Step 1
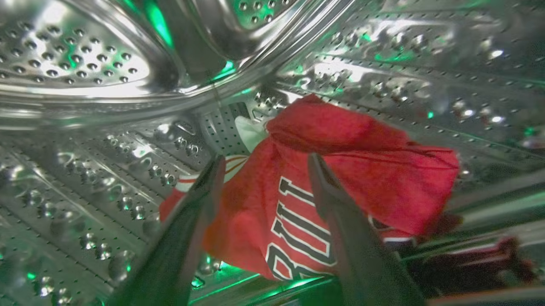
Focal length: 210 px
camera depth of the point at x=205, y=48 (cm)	26.8
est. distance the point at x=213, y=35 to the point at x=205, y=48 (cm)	1.9
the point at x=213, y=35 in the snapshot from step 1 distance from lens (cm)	26.2
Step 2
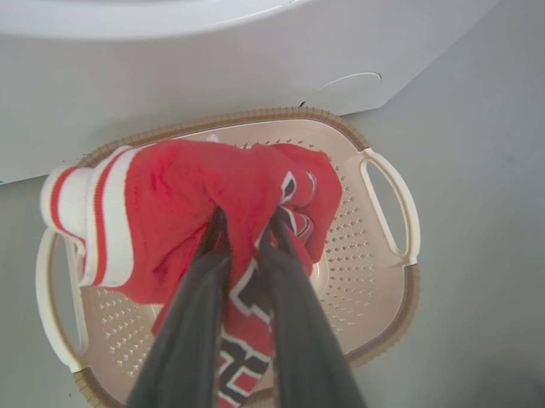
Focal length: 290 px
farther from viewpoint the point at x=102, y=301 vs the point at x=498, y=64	point at x=498, y=64
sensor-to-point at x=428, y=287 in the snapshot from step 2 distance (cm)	44.8
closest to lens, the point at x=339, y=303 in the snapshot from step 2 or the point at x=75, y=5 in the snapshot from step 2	point at x=75, y=5 in the snapshot from step 2
